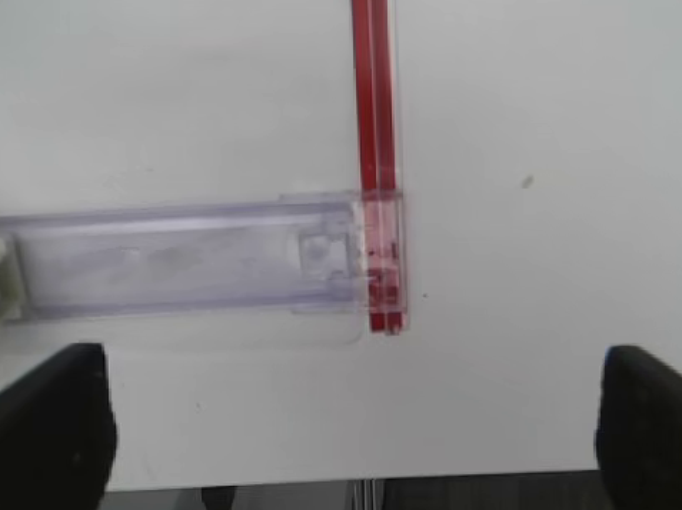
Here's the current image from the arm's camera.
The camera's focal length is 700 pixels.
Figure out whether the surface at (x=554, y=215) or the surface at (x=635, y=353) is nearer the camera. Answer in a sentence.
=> Of the surface at (x=554, y=215) and the surface at (x=635, y=353), the one nearer the lens is the surface at (x=635, y=353).
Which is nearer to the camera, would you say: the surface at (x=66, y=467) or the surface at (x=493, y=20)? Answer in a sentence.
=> Comparing the surface at (x=66, y=467) and the surface at (x=493, y=20), the smaller distance from the camera belongs to the surface at (x=66, y=467).
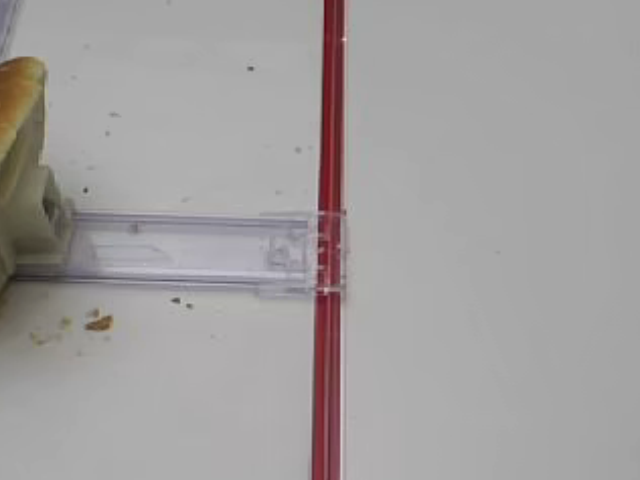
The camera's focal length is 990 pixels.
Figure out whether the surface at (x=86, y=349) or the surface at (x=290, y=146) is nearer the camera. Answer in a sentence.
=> Of the surface at (x=86, y=349) and the surface at (x=290, y=146), the one nearer the lens is the surface at (x=86, y=349).
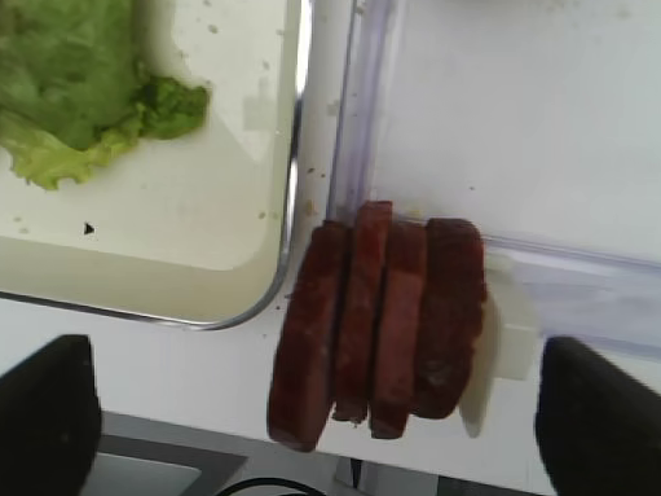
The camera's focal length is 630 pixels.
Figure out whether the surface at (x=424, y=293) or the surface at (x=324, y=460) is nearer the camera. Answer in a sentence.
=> Of the surface at (x=424, y=293) and the surface at (x=324, y=460), the one nearer the lens is the surface at (x=424, y=293).
